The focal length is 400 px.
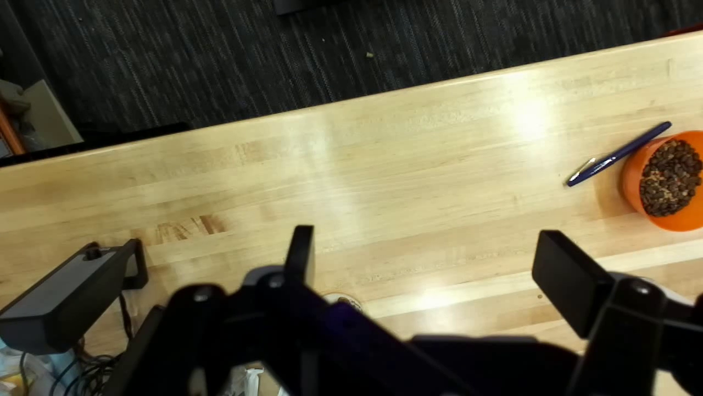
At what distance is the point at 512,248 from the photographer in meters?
0.528

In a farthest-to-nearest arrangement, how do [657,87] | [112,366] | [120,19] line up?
[120,19]
[112,366]
[657,87]

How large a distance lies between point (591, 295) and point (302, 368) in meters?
0.091

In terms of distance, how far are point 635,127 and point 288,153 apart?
1.412ft

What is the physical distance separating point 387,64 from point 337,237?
0.969 metres

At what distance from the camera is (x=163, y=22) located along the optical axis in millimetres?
1295

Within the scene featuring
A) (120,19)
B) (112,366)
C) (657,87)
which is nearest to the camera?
(657,87)

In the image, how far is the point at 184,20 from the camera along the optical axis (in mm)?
1296

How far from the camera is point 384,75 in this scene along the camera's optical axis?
1352 millimetres

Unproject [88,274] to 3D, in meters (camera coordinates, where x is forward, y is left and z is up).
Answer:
(0.429, 0.281, -0.081)

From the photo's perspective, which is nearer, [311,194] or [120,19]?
[311,194]

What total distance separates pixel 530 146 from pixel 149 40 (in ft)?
4.177

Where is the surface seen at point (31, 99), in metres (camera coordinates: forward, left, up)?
(1.244, 0.989, 0.303)

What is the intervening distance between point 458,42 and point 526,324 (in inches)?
41.41

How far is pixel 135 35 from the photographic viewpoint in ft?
4.271

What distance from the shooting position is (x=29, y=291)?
1.341ft

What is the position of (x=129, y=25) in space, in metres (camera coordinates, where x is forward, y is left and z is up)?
(1.294, 0.712, 0.556)

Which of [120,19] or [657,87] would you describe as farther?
[120,19]

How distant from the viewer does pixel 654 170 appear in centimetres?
49.1

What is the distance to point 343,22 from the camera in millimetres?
1311

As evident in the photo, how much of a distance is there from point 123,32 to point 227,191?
111.1 centimetres

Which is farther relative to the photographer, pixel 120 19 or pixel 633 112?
pixel 120 19

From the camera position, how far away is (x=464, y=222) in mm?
521
